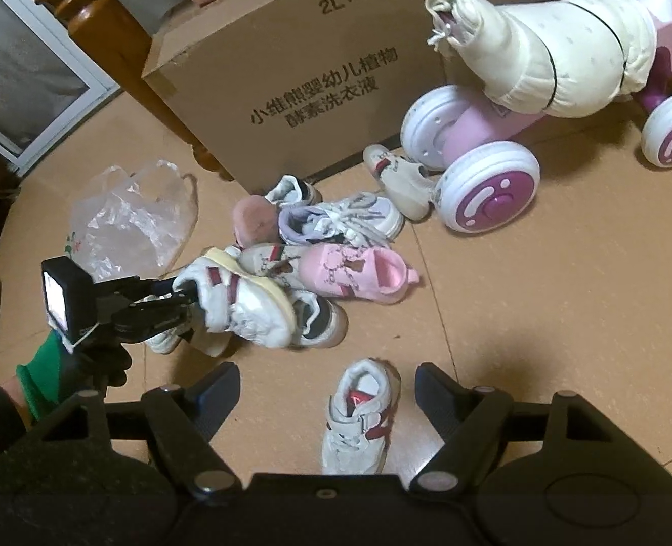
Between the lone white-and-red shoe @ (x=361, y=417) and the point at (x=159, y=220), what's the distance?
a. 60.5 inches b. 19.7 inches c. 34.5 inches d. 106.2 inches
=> b.
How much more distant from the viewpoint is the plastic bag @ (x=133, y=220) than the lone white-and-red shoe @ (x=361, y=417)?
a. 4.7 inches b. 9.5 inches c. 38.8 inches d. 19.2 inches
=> b.
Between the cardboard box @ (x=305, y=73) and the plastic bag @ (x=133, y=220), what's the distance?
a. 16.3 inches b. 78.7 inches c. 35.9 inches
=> a.
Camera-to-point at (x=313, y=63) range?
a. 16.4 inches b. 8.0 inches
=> a.
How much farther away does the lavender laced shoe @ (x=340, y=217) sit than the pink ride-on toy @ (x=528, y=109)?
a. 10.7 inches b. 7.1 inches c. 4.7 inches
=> b.
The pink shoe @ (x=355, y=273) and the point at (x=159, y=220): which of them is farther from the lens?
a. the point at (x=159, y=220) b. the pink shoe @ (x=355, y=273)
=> a.
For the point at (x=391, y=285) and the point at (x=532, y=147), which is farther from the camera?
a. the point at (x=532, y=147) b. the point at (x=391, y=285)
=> a.
